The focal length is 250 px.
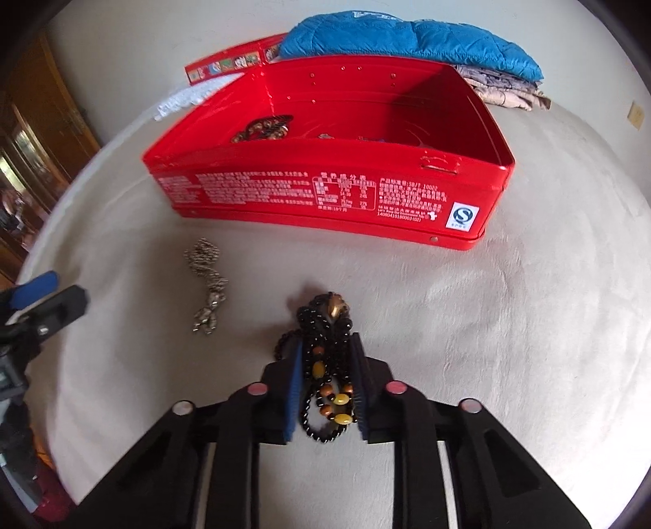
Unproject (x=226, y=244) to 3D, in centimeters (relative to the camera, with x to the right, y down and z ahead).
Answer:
(-7.1, -2.4, 17.0)

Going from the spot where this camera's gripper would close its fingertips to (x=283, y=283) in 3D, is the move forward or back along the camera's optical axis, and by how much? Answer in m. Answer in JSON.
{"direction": "forward", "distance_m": 0.019}

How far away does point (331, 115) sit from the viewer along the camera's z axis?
0.25m

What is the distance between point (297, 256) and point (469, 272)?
109 mm

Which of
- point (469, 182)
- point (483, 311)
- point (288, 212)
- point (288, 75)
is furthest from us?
point (288, 75)

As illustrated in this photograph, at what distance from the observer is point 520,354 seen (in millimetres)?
108

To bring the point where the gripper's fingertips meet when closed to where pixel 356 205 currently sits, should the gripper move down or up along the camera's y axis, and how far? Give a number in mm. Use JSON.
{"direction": "up", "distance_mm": 78}

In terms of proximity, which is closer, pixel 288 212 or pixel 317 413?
pixel 317 413

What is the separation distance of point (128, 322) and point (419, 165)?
0.724 ft

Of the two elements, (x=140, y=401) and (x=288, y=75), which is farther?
(x=288, y=75)

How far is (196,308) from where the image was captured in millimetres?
147

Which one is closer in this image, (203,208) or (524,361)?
(524,361)

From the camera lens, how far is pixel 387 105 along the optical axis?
255 millimetres

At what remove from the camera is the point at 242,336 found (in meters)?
0.14

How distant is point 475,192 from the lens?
104mm

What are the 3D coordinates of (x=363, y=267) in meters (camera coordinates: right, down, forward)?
(0.023, -0.006, 0.147)

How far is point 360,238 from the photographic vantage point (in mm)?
158

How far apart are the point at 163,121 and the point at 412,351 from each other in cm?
59.8

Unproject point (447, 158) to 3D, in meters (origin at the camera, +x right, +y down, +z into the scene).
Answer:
(0.055, -0.054, 0.094)

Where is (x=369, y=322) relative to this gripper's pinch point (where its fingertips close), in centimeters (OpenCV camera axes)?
(2.2, -1.2, 0.2)

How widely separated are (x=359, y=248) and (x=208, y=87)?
51.0 cm

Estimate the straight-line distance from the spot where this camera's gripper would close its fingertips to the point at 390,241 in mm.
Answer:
76

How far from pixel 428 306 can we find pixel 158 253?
0.21 metres

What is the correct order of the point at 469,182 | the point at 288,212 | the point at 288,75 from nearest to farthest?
the point at 469,182, the point at 288,212, the point at 288,75

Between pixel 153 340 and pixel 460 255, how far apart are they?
21.3cm

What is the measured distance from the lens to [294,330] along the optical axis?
132 mm

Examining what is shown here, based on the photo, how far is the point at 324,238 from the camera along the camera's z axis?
16.1 cm
